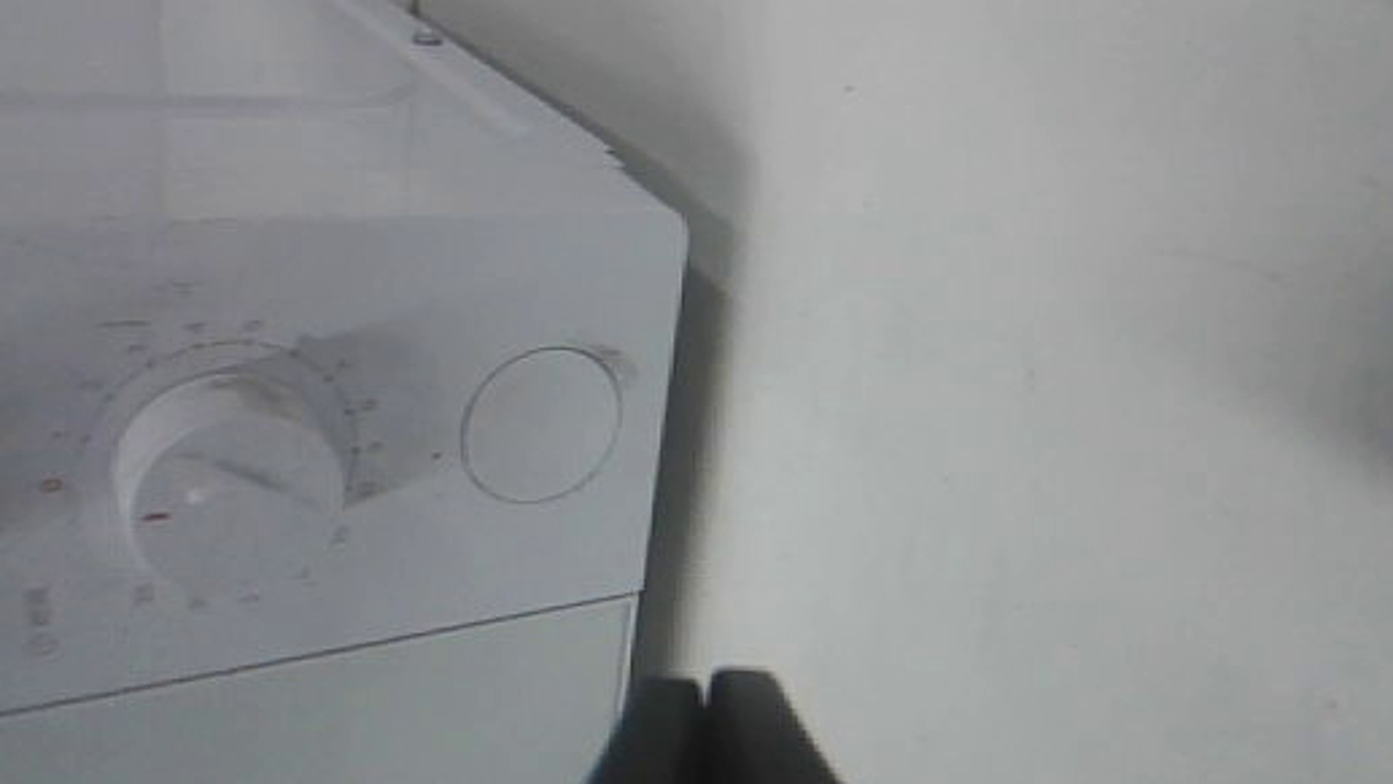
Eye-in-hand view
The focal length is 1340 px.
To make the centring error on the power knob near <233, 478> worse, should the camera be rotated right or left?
Right
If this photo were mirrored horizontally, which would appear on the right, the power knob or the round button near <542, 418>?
The power knob
